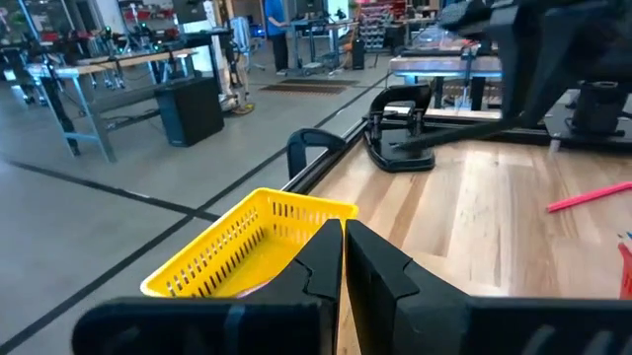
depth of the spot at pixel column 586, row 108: 48 centimeters.
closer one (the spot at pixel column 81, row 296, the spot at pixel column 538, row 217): The spot at pixel column 538, row 217.
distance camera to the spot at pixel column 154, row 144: 325 centimeters.
